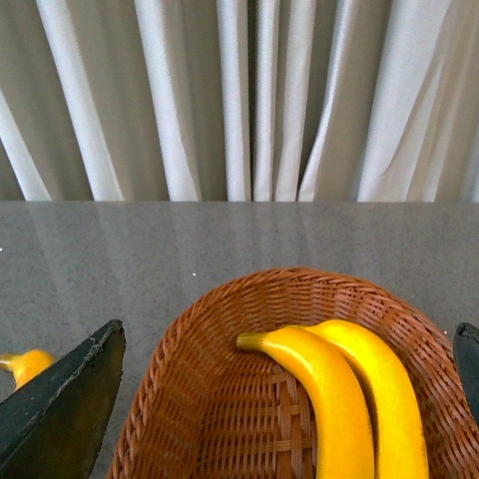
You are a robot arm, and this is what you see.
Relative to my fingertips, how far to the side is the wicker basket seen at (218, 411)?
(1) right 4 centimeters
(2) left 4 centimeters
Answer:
2
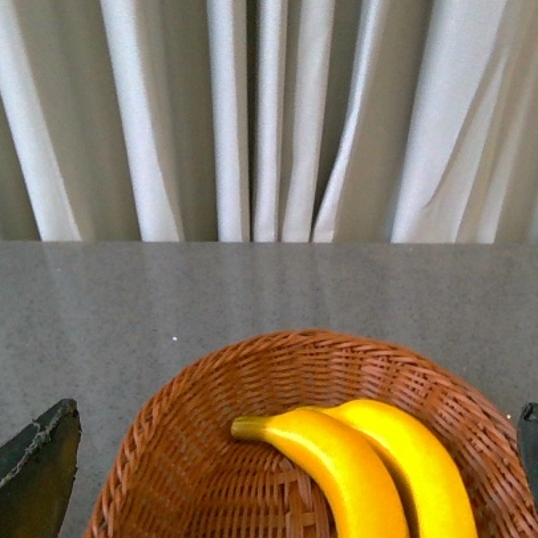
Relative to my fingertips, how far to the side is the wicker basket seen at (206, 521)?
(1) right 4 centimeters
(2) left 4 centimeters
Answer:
2
